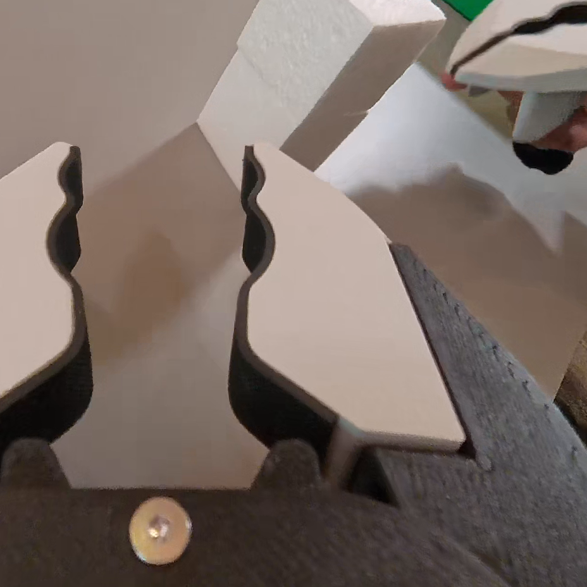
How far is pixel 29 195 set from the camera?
0.303 feet

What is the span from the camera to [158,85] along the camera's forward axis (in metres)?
0.241

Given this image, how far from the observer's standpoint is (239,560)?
2.15 inches

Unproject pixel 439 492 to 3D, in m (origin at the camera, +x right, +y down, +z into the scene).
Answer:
(0.015, 0.021, 0.068)

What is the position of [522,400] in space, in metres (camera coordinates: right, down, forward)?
(0.028, 0.012, 0.079)

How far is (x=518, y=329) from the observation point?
296 millimetres

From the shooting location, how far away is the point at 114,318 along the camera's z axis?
179mm

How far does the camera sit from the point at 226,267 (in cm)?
21.6

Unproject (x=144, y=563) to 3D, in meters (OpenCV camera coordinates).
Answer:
(-0.015, 0.025, 0.052)

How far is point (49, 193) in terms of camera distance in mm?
94

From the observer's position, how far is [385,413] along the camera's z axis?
0.074 metres

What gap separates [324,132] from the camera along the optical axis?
0.729 ft
